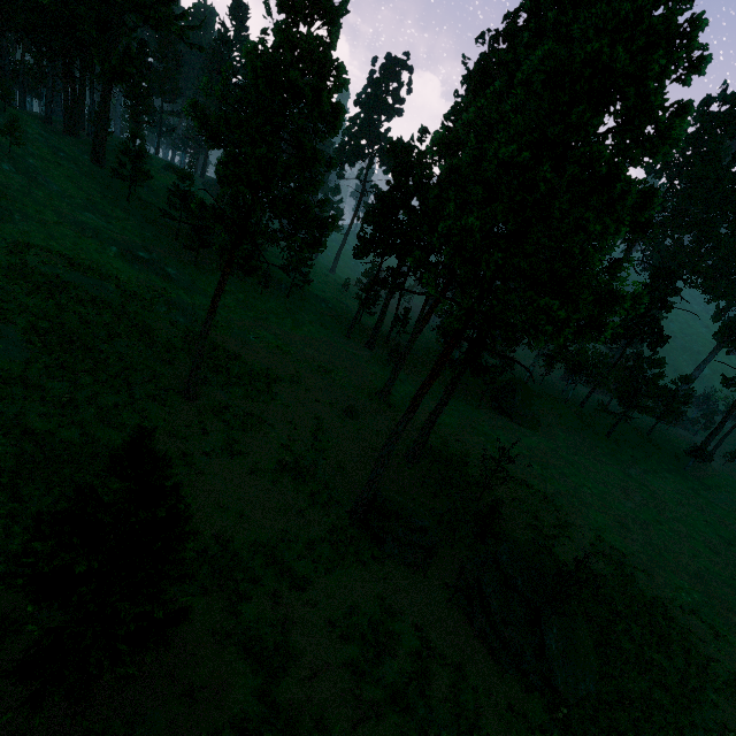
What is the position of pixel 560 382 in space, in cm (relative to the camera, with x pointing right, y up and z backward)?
(3887, -290, -7425)

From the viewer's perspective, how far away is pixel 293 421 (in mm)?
28812

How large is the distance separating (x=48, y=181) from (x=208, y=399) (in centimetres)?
3251

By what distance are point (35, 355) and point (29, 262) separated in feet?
38.0

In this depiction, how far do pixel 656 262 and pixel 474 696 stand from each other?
252 ft

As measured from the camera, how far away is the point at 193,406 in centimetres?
2453

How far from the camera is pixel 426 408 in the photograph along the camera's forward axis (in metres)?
43.8

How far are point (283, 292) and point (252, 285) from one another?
6657 mm

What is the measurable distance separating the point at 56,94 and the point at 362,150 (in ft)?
187

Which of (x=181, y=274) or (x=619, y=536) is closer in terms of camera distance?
(x=619, y=536)

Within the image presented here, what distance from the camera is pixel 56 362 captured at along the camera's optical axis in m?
20.9

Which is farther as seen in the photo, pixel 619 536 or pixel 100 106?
pixel 100 106

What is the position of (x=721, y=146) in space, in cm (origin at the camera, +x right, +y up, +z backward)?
(6045, 3784, -6291)

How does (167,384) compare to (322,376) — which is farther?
(322,376)

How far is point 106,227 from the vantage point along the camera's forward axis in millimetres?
38938

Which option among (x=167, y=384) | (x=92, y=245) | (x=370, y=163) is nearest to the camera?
(x=167, y=384)

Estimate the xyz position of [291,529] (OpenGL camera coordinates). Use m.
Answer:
(-4.16, -8.79, -20.02)

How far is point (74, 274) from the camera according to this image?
28.2 m

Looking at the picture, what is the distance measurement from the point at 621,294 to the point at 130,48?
59153mm

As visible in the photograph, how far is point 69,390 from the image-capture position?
66.1 ft

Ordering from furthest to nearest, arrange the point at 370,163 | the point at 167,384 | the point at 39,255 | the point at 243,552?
1. the point at 370,163
2. the point at 39,255
3. the point at 167,384
4. the point at 243,552

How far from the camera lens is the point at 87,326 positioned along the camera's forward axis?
24.5 metres

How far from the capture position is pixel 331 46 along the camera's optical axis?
17781mm
